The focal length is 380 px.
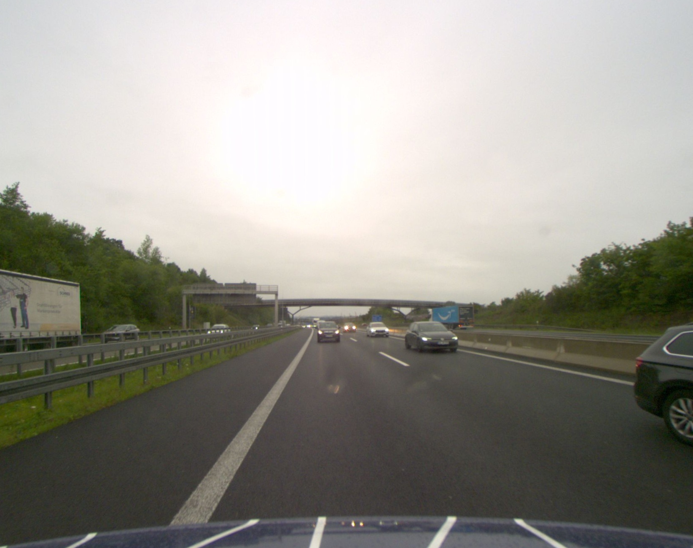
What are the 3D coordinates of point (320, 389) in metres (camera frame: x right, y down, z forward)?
(-0.68, 2.88, 9.19)

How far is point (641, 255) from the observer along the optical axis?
42.5 meters

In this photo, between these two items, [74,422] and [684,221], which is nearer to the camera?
[74,422]

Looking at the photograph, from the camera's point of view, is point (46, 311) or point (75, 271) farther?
point (75, 271)

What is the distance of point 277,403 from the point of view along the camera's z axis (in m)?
7.68

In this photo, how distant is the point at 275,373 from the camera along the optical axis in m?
12.5

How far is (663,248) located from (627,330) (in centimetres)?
778

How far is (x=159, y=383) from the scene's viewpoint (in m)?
10.8

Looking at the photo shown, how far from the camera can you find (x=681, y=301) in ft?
121

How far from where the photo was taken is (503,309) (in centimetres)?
7292

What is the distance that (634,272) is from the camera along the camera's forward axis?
139 feet

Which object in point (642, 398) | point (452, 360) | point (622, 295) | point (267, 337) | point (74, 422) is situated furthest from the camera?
point (622, 295)

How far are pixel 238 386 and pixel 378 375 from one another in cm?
423

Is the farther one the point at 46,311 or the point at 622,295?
the point at 622,295

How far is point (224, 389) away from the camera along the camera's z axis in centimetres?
947

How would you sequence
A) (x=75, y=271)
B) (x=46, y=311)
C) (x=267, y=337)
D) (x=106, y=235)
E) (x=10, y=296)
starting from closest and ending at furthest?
(x=10, y=296)
(x=46, y=311)
(x=267, y=337)
(x=75, y=271)
(x=106, y=235)

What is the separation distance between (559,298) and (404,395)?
54.7 m

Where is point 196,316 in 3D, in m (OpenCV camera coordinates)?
(-28.66, 8.20, 70.34)

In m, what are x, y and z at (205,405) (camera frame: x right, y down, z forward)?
(-2.96, 2.75, 7.52)

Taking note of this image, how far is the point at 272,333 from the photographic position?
3609 centimetres

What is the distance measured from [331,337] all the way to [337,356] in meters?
12.4

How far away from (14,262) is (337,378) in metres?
42.6

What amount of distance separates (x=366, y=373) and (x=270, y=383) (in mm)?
3230
